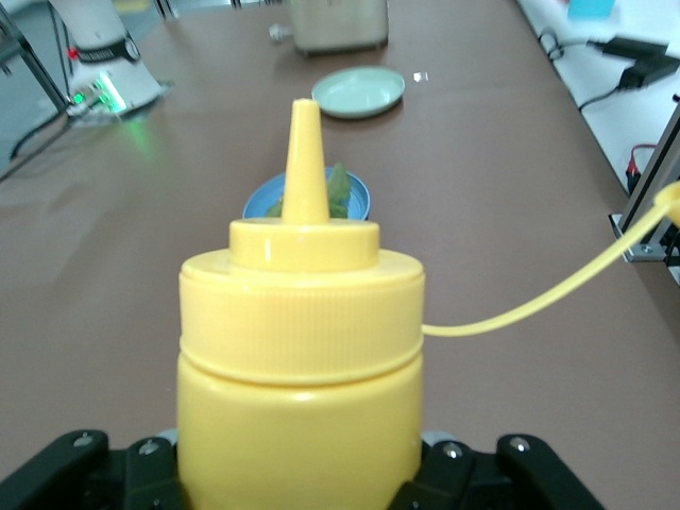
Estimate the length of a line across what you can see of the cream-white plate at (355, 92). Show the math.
Real size ≈ 19.3 cm
Edge pixels: (313, 98), (403, 86)
Size in pixels = √((403 − 313)² + (98 − 86)²) = 91 px
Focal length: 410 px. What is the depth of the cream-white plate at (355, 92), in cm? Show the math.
Depth = focal length × real size / size in pixels = 410 × 19.3 / 91 = 87.0 cm
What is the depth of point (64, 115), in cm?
100.2
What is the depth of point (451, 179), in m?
0.673
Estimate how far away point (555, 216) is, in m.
0.588
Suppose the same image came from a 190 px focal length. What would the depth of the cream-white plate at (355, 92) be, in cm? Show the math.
Depth = focal length × real size / size in pixels = 190 × 19.3 / 91 = 40.3 cm
